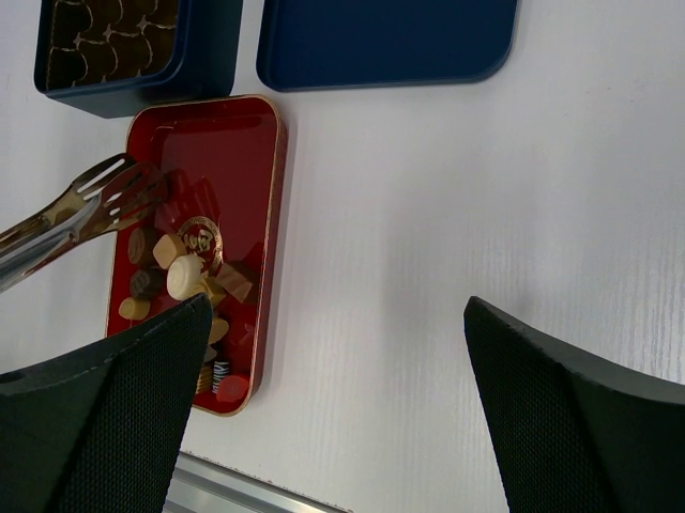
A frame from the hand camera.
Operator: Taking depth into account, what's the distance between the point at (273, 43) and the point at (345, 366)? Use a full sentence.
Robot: The direct distance between the point at (273, 43) and the point at (345, 366) works out to 25 cm.
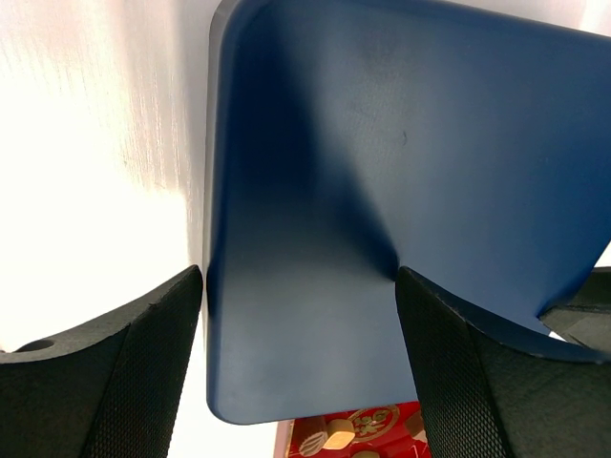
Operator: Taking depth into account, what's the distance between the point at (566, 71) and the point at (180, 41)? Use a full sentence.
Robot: The direct distance between the point at (566, 71) and the point at (180, 41) works out to 14 cm.
